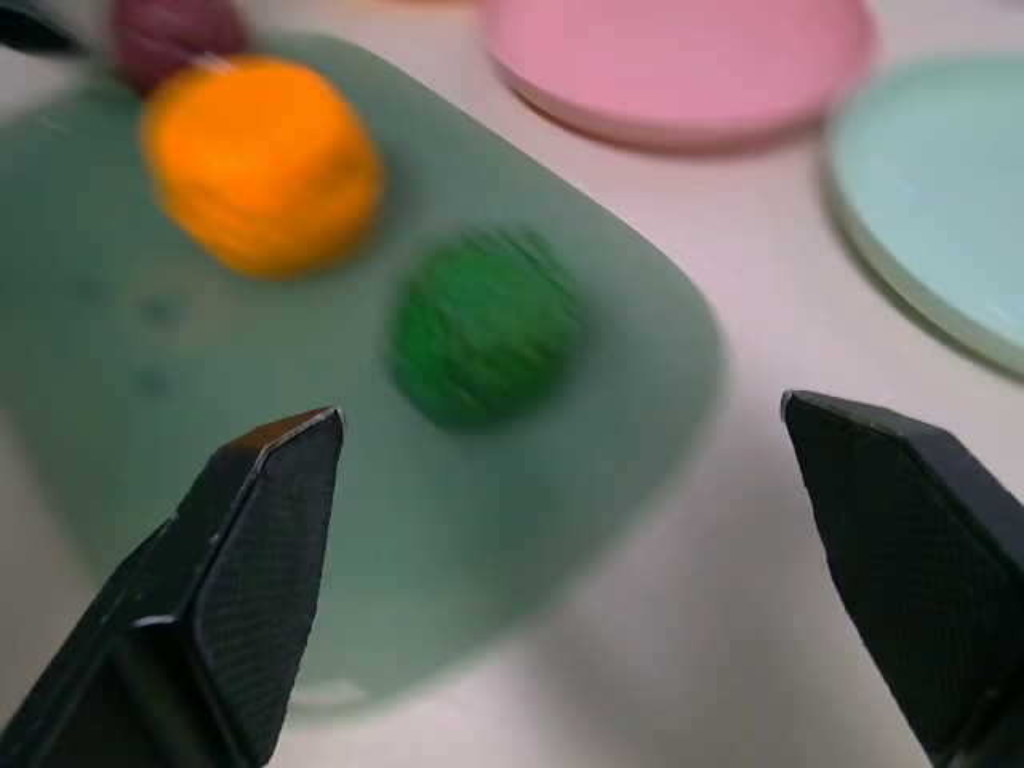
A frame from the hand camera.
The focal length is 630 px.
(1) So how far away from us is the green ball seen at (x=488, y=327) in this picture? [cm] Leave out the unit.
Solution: 16.7
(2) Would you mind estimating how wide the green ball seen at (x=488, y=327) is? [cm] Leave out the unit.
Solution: 5.8
